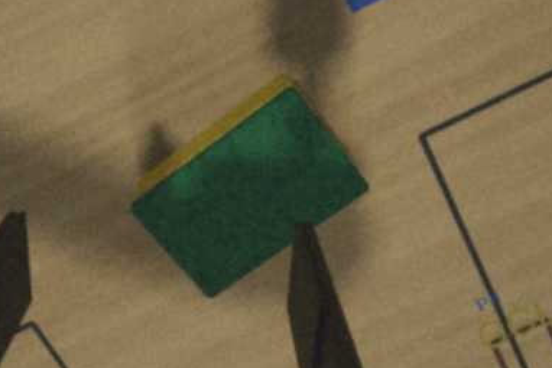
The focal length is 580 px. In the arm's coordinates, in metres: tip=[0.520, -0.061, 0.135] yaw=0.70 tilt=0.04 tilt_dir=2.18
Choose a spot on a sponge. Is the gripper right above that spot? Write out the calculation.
Sponge: pixel (246, 186)
Where the gripper would land: (186, 109)
Error right in the picture ≈ 0.028 m
Error up in the picture ≈ -0.024 m
Picture right, in the arm's axes = (cos(yaw), sin(yaw)) = (cos(0.70), sin(0.70)) = (0.765, 0.644)
Picture up, in the arm's axes = (-sin(yaw), cos(yaw)) = (-0.644, 0.765)
Move = error right × picture right + error up × picture up = 0.028 × (0.765, 0.644) + (-0.024) × (-0.644, 0.765) = (0.037, 0.000) m
Goal = tip + move = (0.520, -0.061) + (0.037, 0.000) = (0.557, -0.061) m
Length of the move = √(0.037² + 0.000²) = 0.037 m
Lined up (within 0.02 m)? 0.037 ≥ 0.02, so no
